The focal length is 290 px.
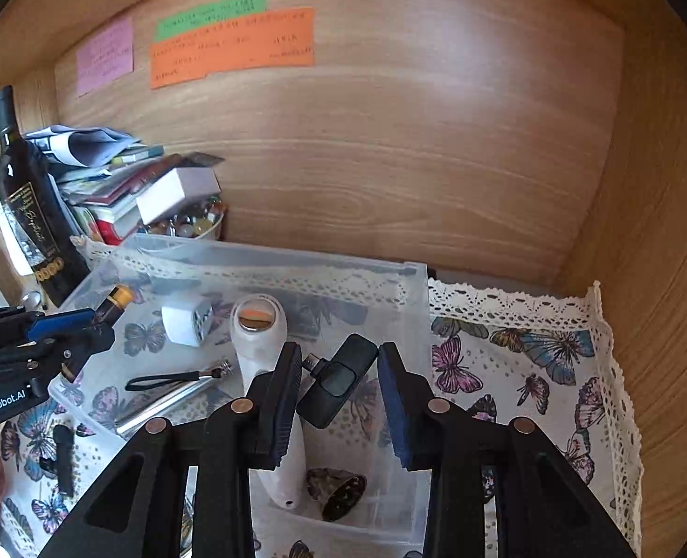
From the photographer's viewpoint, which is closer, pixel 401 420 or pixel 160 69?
pixel 401 420

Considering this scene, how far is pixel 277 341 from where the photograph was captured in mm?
188

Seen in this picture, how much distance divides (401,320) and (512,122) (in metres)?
0.218

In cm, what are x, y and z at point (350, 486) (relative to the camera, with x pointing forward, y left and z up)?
(12.5, -0.4, -11.1)

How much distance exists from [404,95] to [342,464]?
0.297m

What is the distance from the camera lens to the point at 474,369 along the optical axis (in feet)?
0.676

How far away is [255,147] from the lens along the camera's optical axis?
278mm

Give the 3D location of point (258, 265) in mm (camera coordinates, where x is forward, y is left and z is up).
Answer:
(251, 76, 13)

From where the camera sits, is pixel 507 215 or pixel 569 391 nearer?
pixel 569 391

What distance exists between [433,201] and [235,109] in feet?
0.760

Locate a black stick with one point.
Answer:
(62, 457)

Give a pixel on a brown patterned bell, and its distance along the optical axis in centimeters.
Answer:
(341,492), 12.3 centimeters

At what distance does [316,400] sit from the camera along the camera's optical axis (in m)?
0.111

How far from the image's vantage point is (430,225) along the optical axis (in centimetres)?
30.1

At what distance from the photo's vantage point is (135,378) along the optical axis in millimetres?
180

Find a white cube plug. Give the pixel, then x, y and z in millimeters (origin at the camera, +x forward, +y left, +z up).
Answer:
(185, 324), at (193, 119, -34)

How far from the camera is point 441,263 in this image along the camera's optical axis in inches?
12.82

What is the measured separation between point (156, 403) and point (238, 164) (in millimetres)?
257

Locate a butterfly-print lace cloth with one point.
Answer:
[530,369]

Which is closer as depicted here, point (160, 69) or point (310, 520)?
point (310, 520)

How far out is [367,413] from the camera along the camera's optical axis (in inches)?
7.18

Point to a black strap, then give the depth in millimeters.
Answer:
(188, 376), 175 millimeters
